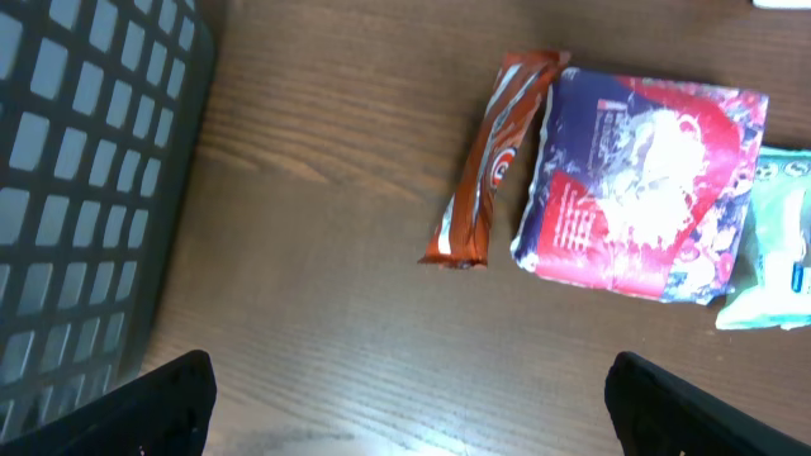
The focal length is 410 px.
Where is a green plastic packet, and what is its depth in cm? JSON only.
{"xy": [769, 299], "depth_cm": 24.5}
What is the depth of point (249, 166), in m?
0.34
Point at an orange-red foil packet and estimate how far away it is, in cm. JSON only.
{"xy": [530, 70], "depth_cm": 28.2}
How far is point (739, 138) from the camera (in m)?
0.24
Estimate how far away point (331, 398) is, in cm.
31.3
